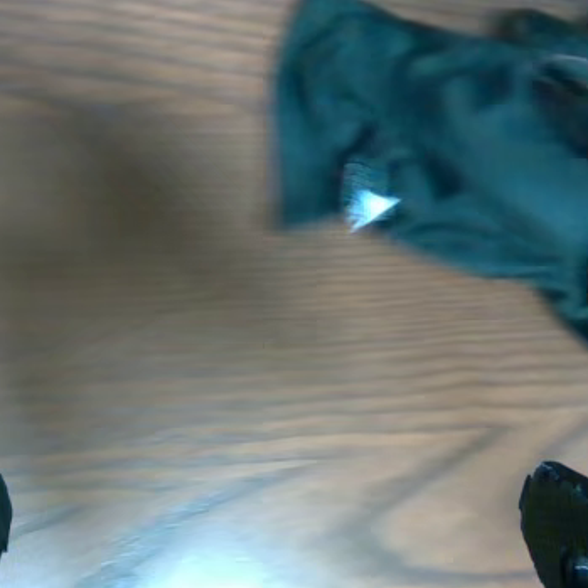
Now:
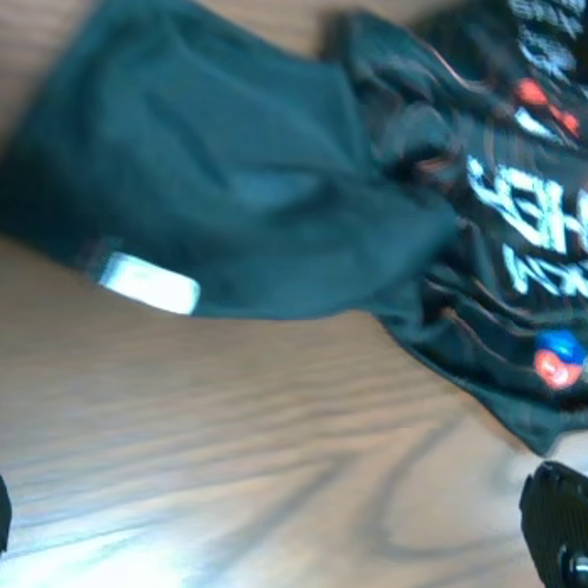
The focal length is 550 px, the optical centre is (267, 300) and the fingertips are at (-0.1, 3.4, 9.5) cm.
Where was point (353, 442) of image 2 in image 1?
[509, 415]
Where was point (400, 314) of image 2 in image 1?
[564, 288]
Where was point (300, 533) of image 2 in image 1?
[452, 492]
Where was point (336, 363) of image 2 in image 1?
[496, 335]
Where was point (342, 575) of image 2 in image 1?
[491, 538]
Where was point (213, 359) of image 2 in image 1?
[380, 321]
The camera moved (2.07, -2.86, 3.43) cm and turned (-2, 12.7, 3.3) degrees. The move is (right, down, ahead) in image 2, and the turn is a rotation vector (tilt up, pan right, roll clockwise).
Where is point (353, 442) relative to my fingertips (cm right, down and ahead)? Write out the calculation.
Match in image 1: (509, 415)
Lens distortion: small
Without the rotation = (509, 415) rotated by (2, -12.7, -3.3) degrees = (379, 378)
Shift in y = 378 − 442 = -64 px
Pixels from centre = 378 − 300 = 78 px
Depth = (focal length × move down − pixels from centre × move ahead) / shift = (550 × (-2.86) − 78 × 3.43) / (-64) = (-1573 − 267.54) / (-64) = -1840.54 / (-64) = 28.8 cm
Right of the camera = (x − centre x) × depth / focal length = (353 − 267) × 28.8 / 550 = 4.5 cm
Down from the camera = (y − centre y) × depth / focal length = (442 − 300) × 28.8 / 550 = 7.4 cm
From the fingertips = (right, down, depth) − fingertips = (4.5, 7.4, 28.8) − (-0.1, 3.4, 9.5) = (4.6, 4.0, 19.3) cm
If I closed now, would that point be between the fingertips? no
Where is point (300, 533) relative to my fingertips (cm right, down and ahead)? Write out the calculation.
Match in image 1: (452, 492)
Lens distortion: small
Without the rotation = (452, 492) rotated by (2, -12.7, -3.3) degrees = (332, 455)
Shift in y = 455 − 533 = -78 px
Pixels from centre = 455 − 300 = 155 px
Depth = (focal length × move down − pixels from centre × move ahead) / shift = (550 × (-2.86) − 155 × 3.43) / (-78) = (-1573 − 531.65) / (-78) = -2104.65 / (-78) = 27.0 cm
Right of the camera = (x − centre x) × depth / focal length = (300 − 267) × 27.0 / 550 = 1.6 cm
Down from the camera = (y − centre y) × depth / focal length = (533 − 300) × 27.0 / 550 = 11.4 cm
From the fingertips = (right, down, depth) − fingertips = (1.6, 11.4, 27.0) − (-0.1, 3.4, 9.5) = (1.7, 8.0, 17.5) cm
If I closed now, would that point be between the fingertips? no
